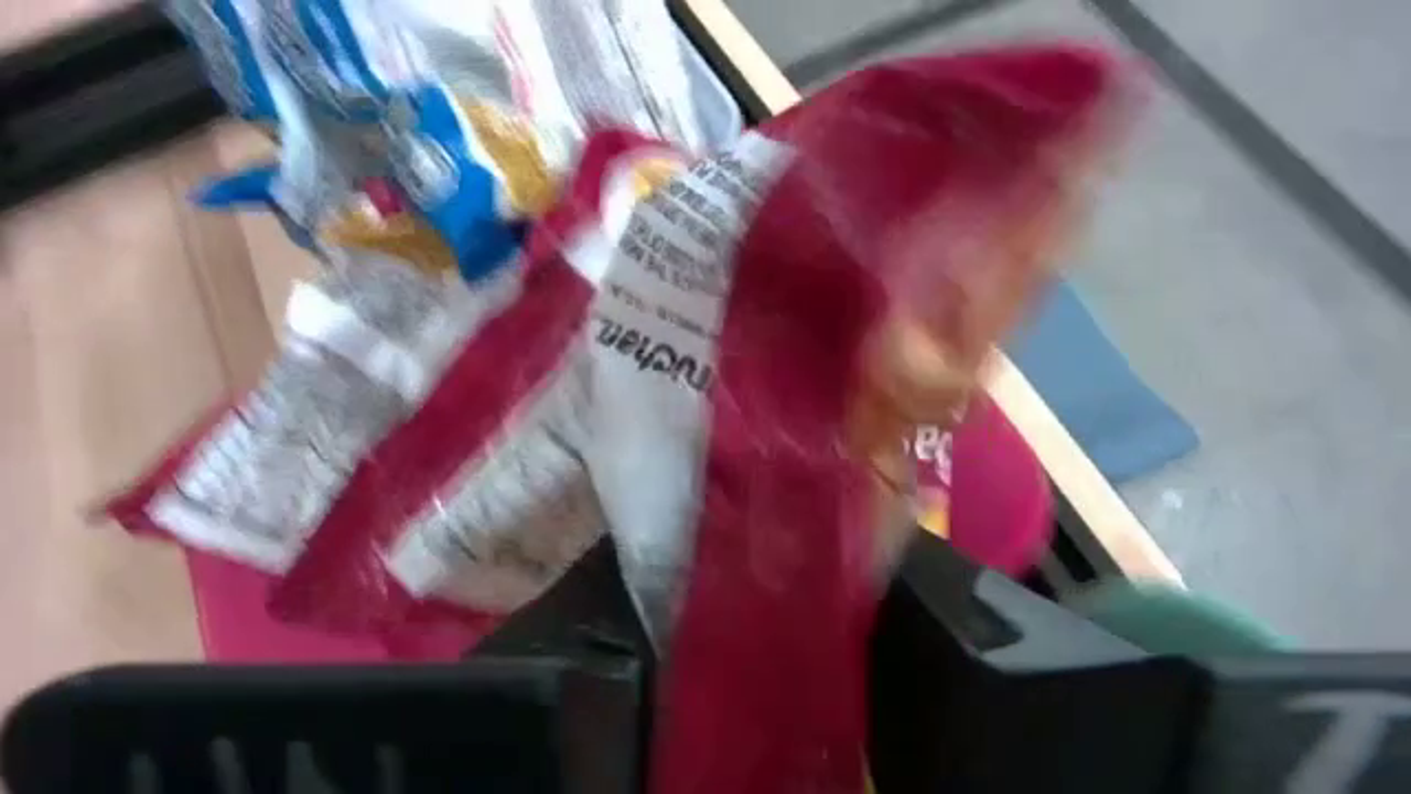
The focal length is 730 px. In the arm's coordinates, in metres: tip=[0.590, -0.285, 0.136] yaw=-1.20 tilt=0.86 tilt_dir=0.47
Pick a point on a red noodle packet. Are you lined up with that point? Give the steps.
Red noodle packet: pixel (770, 420)
Going straight down, the gripper lands at: (771, 520)
Error right in the image ≈ 0.000 m
Error up in the image ≈ -0.002 m
Image right, in the arm's axes = (cos(yaw), sin(yaw)) = (cos(-1.20), sin(-1.20)) = (0.362, -0.932)
Image up, in the arm's axes = (-sin(yaw), cos(yaw)) = (0.932, 0.362)
Move = error right × image right + error up × image up = 0.000 × (0.362, -0.932) + (-0.002) × (0.932, 0.362) = (-0.002, -0.001) m
Goal = tip + move = (0.590, -0.285) + (-0.002, -0.001) = (0.588, -0.286) m
Length of the move = √((-0.002)² + (-0.001)²) = 0.002 m
Lined up (within 0.02 m)? 0.002 < 0.02, so yes
